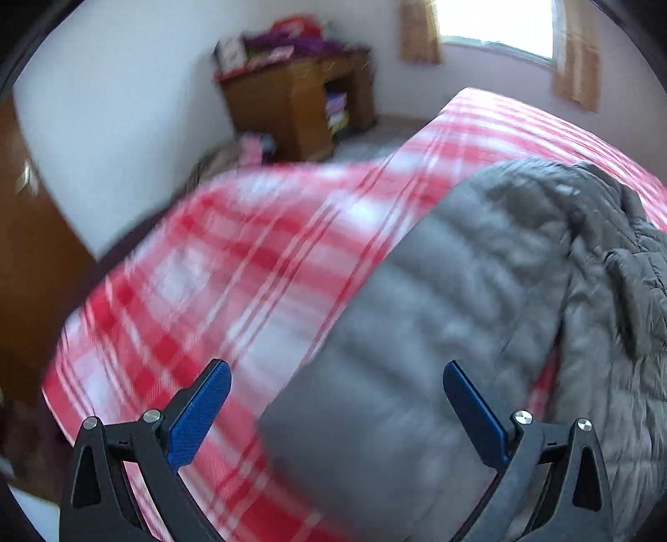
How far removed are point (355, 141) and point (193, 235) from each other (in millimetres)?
1824

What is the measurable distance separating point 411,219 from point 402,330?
15.1 centimetres

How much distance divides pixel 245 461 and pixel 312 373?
81 millimetres

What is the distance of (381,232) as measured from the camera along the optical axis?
0.230 m

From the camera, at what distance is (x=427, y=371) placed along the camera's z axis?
128mm

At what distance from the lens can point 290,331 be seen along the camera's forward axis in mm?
185

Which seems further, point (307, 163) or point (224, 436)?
point (307, 163)

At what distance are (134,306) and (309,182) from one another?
0.271m

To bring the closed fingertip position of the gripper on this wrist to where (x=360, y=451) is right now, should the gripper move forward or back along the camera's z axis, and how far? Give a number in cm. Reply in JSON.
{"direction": "back", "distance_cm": 2.8}

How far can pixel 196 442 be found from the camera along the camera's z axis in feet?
0.225

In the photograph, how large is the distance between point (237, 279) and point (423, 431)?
196 millimetres

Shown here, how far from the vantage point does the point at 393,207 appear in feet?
0.882

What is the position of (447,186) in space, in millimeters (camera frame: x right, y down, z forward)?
(147, -132, 296)

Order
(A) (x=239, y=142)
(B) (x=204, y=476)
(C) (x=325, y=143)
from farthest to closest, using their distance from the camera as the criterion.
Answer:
(C) (x=325, y=143) → (A) (x=239, y=142) → (B) (x=204, y=476)

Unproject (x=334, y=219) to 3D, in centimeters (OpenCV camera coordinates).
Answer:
(-0.1, -6.7, 24.7)

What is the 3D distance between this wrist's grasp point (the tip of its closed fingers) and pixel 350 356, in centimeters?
1.1

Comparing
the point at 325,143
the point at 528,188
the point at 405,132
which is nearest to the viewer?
the point at 528,188

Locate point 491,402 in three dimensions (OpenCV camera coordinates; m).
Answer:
(0.052, 0.039, 0.068)

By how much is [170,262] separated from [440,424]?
0.314m

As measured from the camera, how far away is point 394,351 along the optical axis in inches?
5.29

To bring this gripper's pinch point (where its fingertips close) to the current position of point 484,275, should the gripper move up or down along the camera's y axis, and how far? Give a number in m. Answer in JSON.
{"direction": "up", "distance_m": 0.043}

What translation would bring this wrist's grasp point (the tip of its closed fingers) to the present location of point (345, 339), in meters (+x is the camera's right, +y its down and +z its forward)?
(0.006, -0.004, 0.017)

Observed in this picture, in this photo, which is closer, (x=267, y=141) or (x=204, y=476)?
(x=204, y=476)

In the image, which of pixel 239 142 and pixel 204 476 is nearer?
pixel 204 476

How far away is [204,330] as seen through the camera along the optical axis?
7.90 inches

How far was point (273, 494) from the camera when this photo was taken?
11.7 centimetres

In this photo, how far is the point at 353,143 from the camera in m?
1.707
